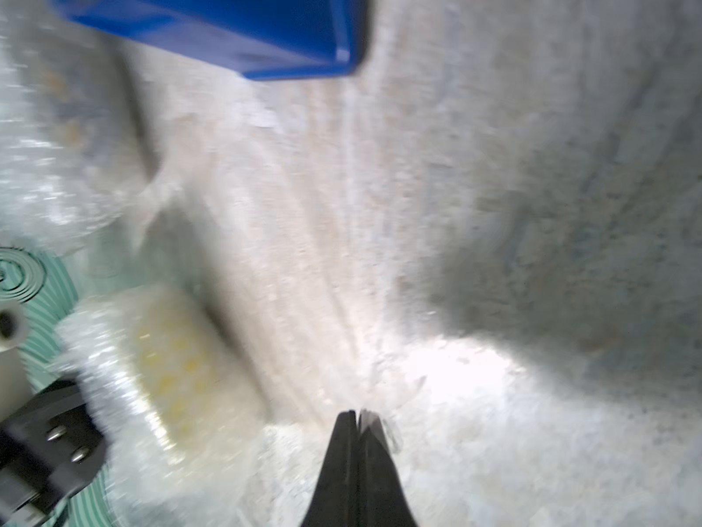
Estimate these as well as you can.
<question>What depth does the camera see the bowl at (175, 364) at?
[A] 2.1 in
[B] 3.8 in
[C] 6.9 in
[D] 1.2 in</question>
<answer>C</answer>
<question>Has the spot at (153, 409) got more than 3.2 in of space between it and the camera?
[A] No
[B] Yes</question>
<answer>B</answer>
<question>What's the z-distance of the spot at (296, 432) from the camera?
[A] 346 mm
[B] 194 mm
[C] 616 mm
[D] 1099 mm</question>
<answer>B</answer>
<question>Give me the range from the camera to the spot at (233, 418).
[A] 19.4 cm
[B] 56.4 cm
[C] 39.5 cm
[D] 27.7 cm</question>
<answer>A</answer>
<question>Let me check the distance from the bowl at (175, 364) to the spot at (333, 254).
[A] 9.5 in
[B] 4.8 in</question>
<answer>B</answer>
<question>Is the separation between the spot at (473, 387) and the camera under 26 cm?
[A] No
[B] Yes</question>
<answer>B</answer>
